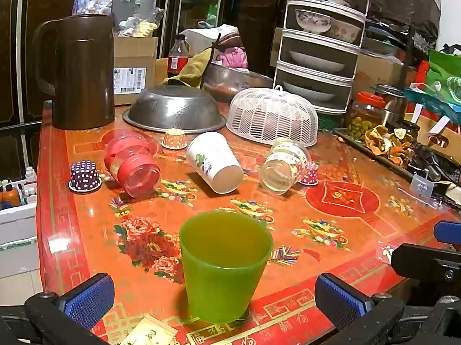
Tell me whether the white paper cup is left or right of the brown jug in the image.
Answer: Right.
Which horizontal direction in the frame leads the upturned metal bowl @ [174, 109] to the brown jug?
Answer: Left.
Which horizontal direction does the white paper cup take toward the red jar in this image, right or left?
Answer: Left.
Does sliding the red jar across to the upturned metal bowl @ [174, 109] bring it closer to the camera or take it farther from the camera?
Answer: Farther.
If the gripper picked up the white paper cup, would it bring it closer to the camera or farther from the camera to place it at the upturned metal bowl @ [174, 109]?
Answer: Farther.
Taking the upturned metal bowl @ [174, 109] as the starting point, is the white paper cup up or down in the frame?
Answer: Down.
